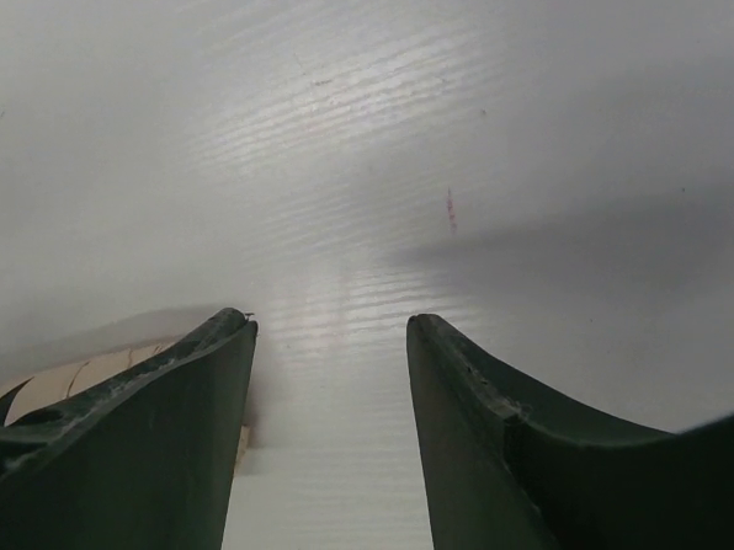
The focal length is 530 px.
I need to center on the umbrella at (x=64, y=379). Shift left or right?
Left

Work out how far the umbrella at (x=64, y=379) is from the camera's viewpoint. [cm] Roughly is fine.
Around 25 cm

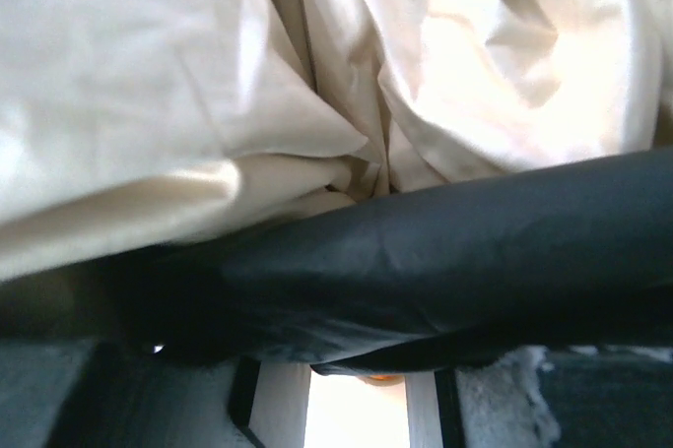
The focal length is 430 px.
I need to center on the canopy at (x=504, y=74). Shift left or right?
Right

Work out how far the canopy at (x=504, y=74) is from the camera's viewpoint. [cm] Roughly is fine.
Around 10 cm

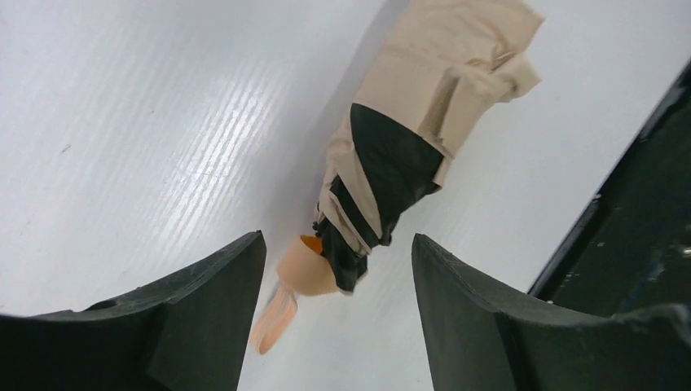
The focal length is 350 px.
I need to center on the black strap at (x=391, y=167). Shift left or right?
Right

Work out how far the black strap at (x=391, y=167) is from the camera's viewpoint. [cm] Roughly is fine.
Around 16 cm

